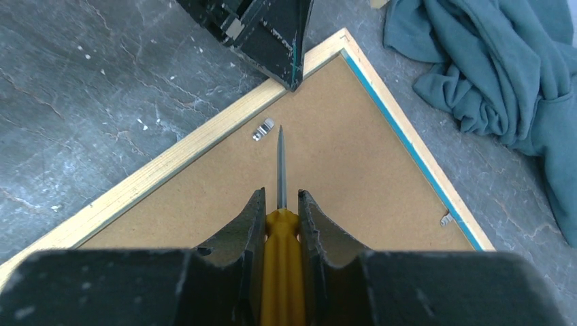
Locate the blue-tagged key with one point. No blue-tagged key in view, so I can't say.
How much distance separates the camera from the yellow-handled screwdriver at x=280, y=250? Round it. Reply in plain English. The photo places the yellow-handled screwdriver at x=280, y=250 at a depth of 10cm.
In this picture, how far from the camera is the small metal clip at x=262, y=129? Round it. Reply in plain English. The camera sees the small metal clip at x=262, y=129 at a depth of 23cm.
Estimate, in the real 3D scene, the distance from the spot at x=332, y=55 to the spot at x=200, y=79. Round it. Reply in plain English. distance from the spot at x=332, y=55 to the spot at x=200, y=79 is roughly 11cm
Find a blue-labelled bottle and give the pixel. This image doesn't seem to have a blue-labelled bottle in it.
